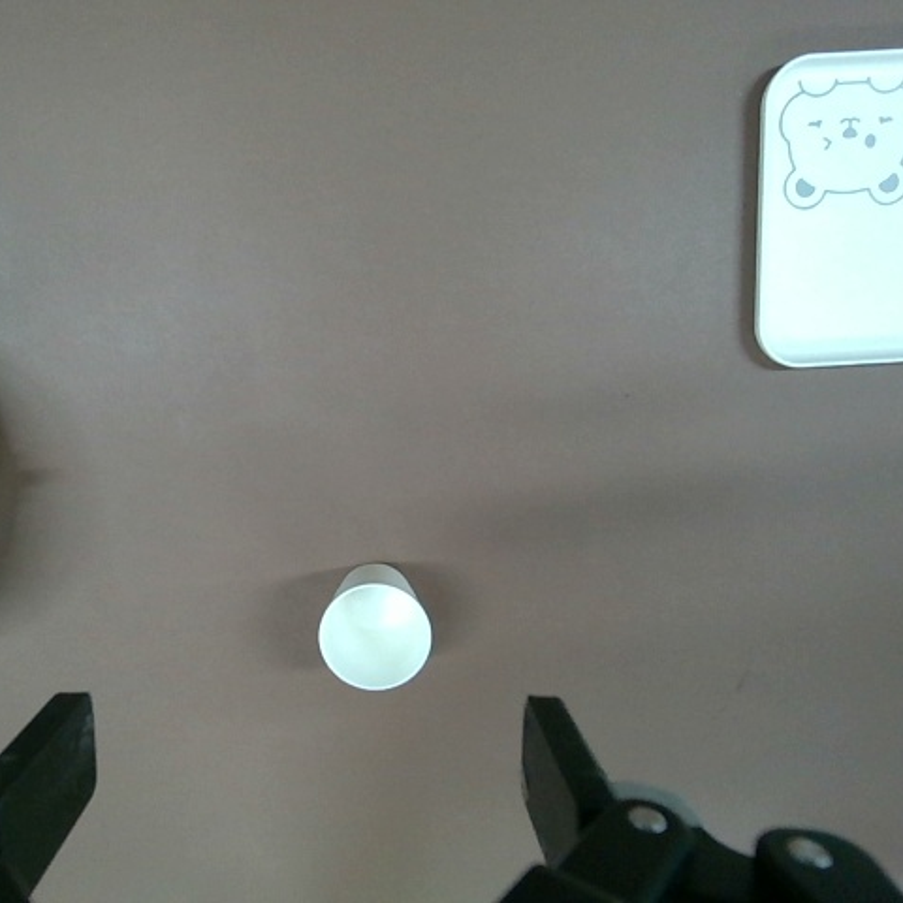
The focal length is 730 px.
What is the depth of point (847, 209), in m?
0.536
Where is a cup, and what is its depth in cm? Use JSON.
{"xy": [375, 629], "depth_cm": 49.5}
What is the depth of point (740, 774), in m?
0.604
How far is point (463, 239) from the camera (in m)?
0.540
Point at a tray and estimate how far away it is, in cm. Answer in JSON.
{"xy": [856, 123], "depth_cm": 52.7}
